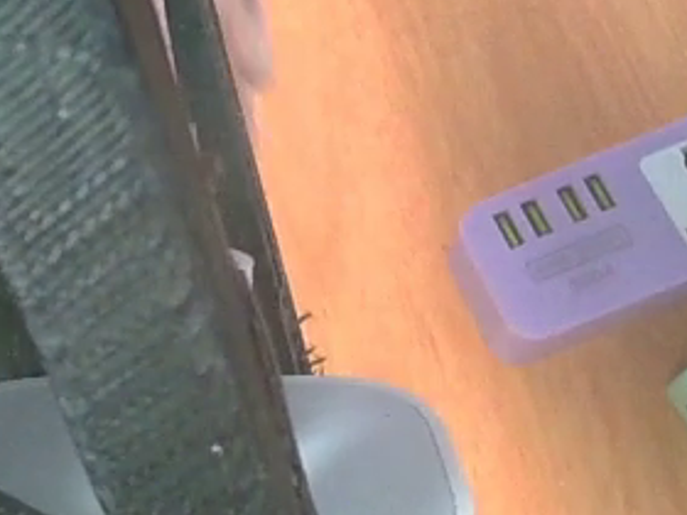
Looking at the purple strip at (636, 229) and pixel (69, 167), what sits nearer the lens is pixel (69, 167).
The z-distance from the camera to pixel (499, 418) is 12.8 in.
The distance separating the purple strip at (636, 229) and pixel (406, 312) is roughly 3.0 in.
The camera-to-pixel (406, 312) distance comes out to 13.3 in.
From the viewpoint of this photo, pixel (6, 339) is 3.6 in away.
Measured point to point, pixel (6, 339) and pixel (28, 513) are 1.4 in apart.
